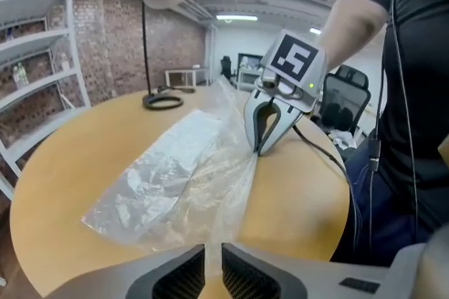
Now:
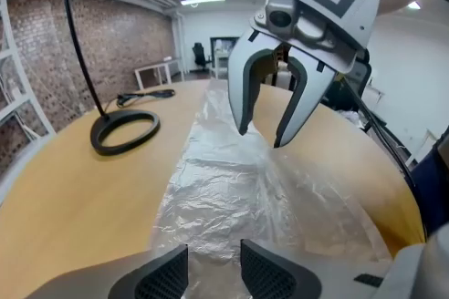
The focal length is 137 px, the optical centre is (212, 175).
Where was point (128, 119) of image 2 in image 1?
[163, 99]
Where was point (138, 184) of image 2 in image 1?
[168, 118]
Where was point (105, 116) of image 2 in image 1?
[151, 94]
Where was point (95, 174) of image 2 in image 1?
[145, 115]
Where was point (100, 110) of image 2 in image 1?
[149, 90]
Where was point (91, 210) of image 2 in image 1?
[143, 123]
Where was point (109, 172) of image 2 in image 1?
[153, 115]
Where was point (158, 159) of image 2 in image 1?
[179, 113]
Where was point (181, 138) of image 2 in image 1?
[192, 108]
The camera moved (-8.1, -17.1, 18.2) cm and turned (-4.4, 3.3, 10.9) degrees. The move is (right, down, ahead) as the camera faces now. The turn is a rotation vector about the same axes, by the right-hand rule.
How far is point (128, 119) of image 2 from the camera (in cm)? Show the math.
Match in image 1: (163, 99)
Lens distortion: too large to triangulate
Depth ~ 28.0 cm
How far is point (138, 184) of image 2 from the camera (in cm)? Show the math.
Match in image 1: (168, 118)
Lens distortion: too large to triangulate
Depth ~ 16.0 cm
